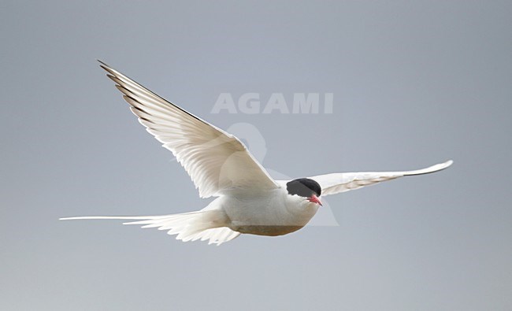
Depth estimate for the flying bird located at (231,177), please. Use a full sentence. The range from the camera to the flying bird located at (231,177) is 150cm.
